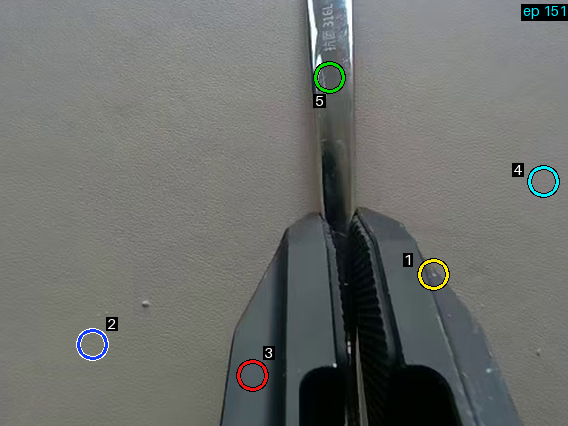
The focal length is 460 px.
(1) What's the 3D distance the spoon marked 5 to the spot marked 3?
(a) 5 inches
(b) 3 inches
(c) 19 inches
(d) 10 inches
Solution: (b)
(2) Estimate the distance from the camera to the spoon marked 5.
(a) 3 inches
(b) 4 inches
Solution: (b)
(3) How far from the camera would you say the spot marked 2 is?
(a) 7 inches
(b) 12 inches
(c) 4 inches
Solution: (c)
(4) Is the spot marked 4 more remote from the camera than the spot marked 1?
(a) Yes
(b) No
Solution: (a)
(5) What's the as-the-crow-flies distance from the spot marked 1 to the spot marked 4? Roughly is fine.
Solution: 2 inches
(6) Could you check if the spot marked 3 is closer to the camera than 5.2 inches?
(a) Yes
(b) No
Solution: (a)
